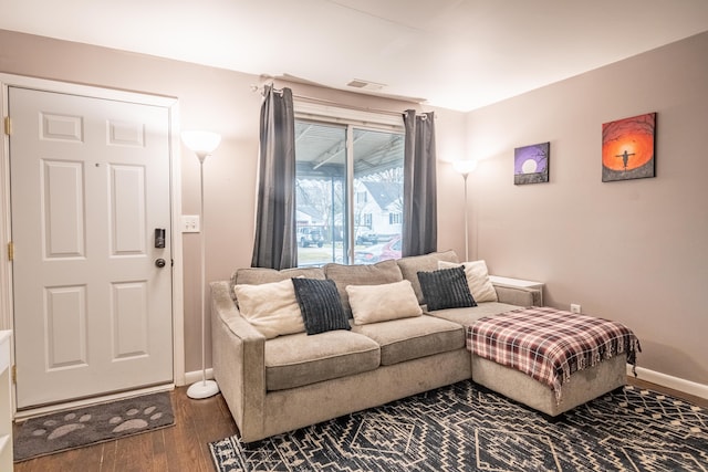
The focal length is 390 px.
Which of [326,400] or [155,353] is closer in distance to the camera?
[326,400]

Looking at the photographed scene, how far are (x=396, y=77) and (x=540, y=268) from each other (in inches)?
83.9

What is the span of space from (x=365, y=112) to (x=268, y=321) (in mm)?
2186

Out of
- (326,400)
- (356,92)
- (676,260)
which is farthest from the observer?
(356,92)

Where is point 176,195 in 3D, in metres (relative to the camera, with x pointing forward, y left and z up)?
(2.88, 1.30, 0.30)

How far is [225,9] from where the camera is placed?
86.7 inches

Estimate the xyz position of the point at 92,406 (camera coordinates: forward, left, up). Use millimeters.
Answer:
(2586, 1718, -1119)

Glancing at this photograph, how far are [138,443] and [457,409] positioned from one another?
187 cm

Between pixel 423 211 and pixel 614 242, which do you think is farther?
pixel 423 211

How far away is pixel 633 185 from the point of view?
293 cm

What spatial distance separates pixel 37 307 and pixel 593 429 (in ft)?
11.3

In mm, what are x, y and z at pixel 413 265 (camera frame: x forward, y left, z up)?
(3504, -527, -266)

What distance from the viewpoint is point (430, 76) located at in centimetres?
328

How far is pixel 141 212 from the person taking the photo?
279cm

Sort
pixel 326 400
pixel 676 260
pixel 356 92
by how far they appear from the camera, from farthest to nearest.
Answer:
1. pixel 356 92
2. pixel 676 260
3. pixel 326 400

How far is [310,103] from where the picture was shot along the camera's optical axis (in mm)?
3389

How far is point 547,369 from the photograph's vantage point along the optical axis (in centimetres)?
223

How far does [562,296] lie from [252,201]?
277cm

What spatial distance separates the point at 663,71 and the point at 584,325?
6.13ft

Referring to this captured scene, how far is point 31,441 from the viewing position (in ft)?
7.13

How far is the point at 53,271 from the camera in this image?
2545 millimetres

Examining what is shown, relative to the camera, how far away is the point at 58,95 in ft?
8.31

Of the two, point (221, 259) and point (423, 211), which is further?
point (423, 211)
